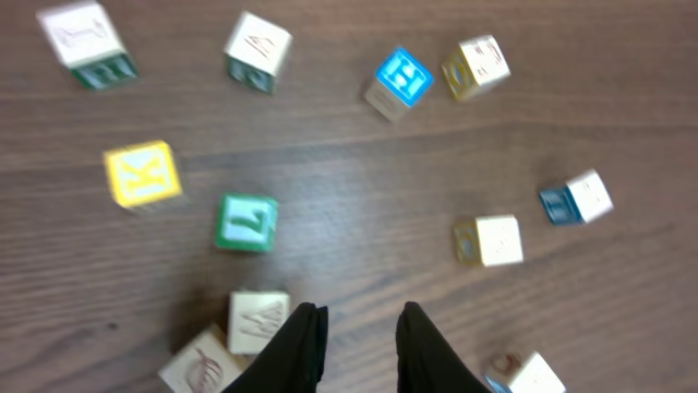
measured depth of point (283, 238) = 227 mm
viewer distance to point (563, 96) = 301 mm
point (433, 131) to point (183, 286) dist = 198 mm
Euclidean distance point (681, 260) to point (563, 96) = 176 mm
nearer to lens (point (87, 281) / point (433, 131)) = point (87, 281)
